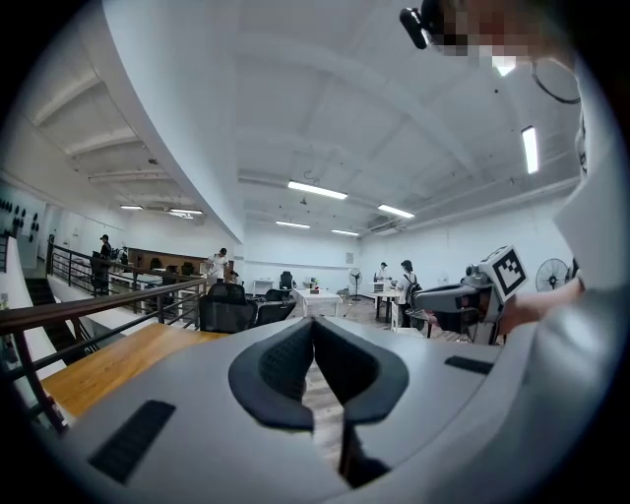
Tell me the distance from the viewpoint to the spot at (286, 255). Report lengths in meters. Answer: 6.367m
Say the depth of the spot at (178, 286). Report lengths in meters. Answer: 1.379m
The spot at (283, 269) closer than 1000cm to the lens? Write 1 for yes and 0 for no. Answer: 1
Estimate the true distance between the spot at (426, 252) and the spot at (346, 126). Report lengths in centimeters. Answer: 447.9cm
